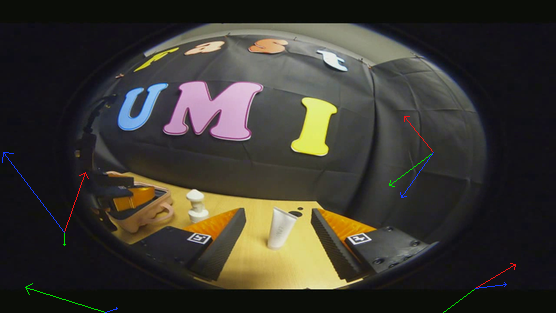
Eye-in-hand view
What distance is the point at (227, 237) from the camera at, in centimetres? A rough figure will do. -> Roughly 9 cm from the viewpoint.
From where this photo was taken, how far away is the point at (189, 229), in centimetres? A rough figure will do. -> Depth: 8 cm.
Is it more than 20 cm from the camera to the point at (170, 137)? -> yes
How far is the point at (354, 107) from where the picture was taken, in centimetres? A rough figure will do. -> 52 cm, roughly.
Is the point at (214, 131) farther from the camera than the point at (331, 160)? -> no
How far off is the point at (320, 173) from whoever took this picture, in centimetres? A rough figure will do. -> Maybe 59 cm.
